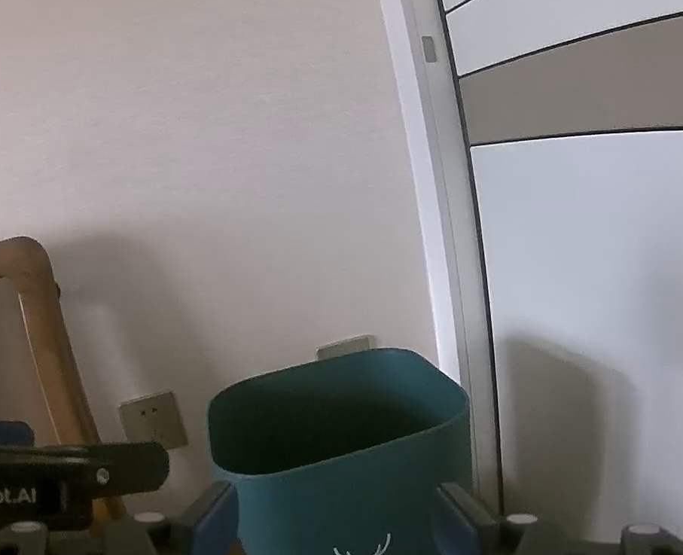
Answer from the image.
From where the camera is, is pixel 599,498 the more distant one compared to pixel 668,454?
Yes

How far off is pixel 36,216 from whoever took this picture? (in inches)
That's 22.1 inches.

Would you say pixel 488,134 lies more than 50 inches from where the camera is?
No

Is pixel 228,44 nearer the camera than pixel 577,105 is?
No

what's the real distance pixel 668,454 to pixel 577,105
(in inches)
Straight line: 12.1 inches.

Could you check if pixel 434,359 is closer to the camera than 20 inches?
No

